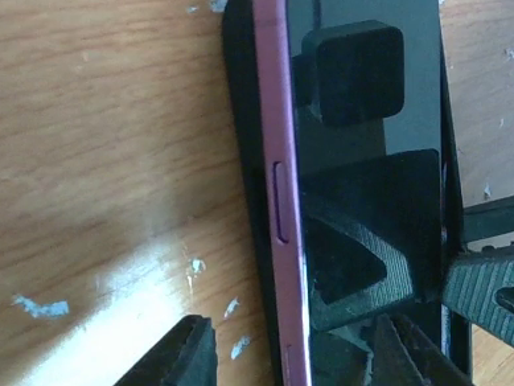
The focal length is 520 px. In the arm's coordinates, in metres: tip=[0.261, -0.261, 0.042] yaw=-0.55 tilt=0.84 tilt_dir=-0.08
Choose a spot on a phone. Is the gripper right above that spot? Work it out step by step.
Phone: pixel (332, 36)
Going straight down, the gripper lands at: (191, 300)
Gap right in the image ≈ 0.023 m
Gap up in the image ≈ 0.060 m
Image right, in the arm's axes = (cos(yaw), sin(yaw)) = (cos(-0.55), sin(-0.55)) = (0.853, -0.523)
Image up, in the arm's axes = (-sin(yaw), cos(yaw)) = (0.523, 0.853)
Move = gap right × image right + gap up × image up = 0.023 × (0.853, -0.523) + 0.060 × (0.523, 0.853) = (0.051, 0.039) m
Target = tip + move = (0.261, -0.261) + (0.051, 0.039) = (0.312, -0.222) m
Length of the move = √(0.051² + 0.039²) = 0.064 m
Lined up (within 0.02 m)? 0.064 ≥ 0.02, so no
